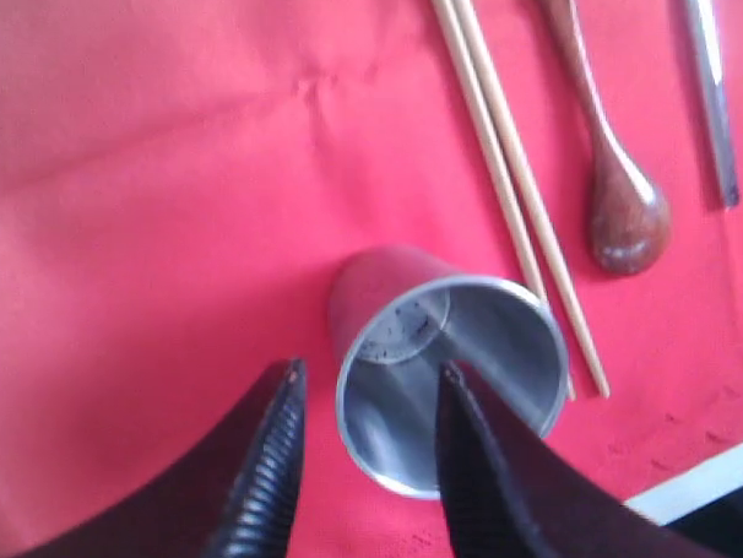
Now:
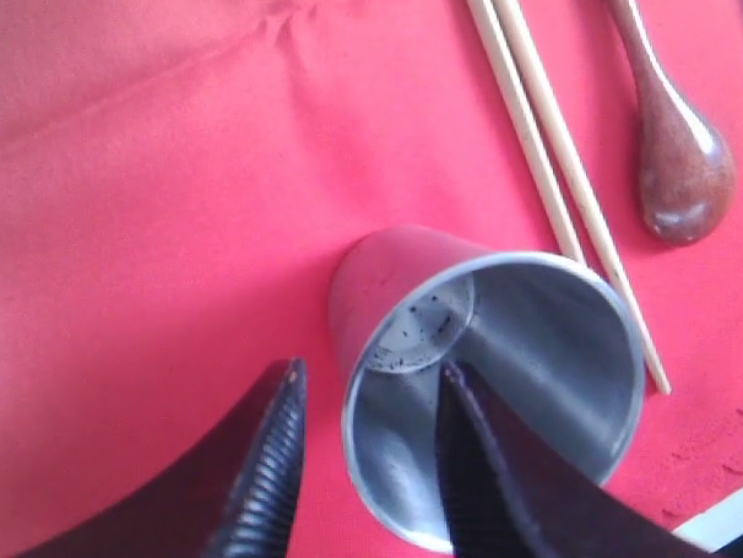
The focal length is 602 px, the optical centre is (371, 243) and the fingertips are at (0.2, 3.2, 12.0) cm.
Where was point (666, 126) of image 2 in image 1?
[614, 182]
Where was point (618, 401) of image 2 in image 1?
[550, 395]
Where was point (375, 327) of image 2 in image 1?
[365, 325]
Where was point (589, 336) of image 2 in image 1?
[531, 343]
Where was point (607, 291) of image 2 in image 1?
[546, 313]
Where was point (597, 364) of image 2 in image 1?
[537, 367]
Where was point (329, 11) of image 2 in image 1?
[347, 79]
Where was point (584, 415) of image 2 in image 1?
[524, 403]
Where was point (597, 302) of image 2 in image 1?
[536, 317]
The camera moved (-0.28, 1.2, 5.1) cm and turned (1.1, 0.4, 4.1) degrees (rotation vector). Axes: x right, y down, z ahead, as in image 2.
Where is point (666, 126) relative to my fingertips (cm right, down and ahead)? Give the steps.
Same point in image 1: (614, 182)
Lens distortion: small
Corrected for the turn = (614, 182) rotated by (-1.1, -0.4, -4.1) degrees = (604, 177)
Disparity in x = 604 - 666 = -62 px
Pixels from centre = 604 - 371 = 233 px
Depth = (focal length * move right - pixels from centre * move ahead) / disparity = (602 * (-0.28) - 233 * 5.1) / (-62) = (-168.56 - 1188.3) / (-62) = -1356.86 / (-62) = 21.9 cm
Right of the camera = (x - centre x) * depth / focal length = (666 - 371) * 21.9 / 602 = 10.7 cm
Down from the camera = (y - centre y) * depth / focal length = (126 - 243) * 21.9 / 602 = -4.3 cm
From the fingertips = (right, down, depth) - fingertips = (10.7, -4.3, 21.9) - (0.2, 3.2, 12.0) = (10.5, -7.5, 9.9) cm
Would the fingertips close on that exact spot? no
